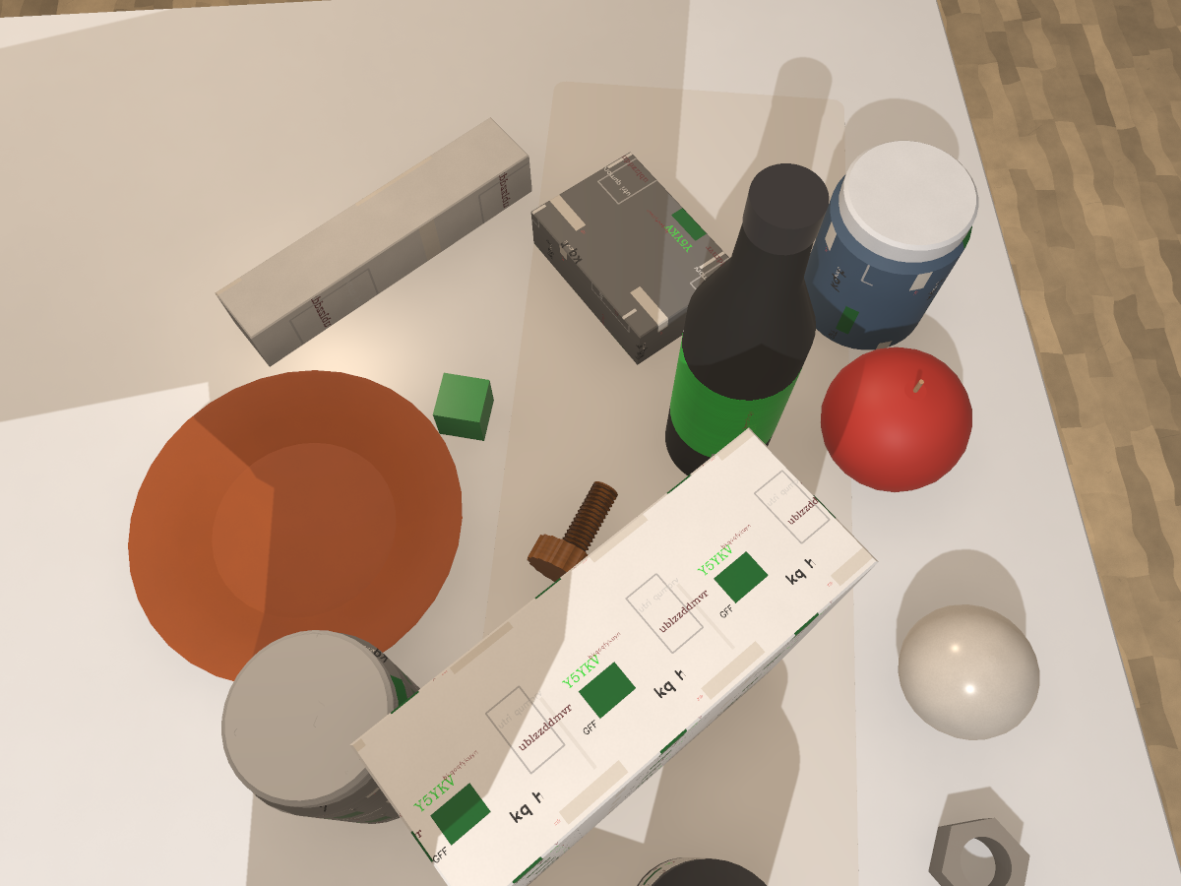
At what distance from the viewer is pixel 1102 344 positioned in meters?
1.330

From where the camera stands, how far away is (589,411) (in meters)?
0.583

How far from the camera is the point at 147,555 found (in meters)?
0.531

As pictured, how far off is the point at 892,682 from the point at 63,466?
488 millimetres

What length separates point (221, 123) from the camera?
66.8cm

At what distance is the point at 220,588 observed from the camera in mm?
536

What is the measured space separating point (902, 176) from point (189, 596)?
1.459 ft

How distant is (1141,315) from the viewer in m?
1.347

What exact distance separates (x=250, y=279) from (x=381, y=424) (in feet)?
0.388

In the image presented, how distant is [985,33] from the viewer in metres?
1.547

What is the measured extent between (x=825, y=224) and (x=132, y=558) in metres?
0.422

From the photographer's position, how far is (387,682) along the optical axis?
383 mm

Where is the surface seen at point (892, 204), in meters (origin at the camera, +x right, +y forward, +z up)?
(0.158, 0.509, 0.125)

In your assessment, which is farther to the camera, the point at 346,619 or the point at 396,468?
the point at 396,468

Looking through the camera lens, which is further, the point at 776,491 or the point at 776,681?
the point at 776,681

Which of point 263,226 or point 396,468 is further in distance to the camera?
point 263,226

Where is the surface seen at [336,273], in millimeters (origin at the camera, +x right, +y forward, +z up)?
(-151, 578, 101)
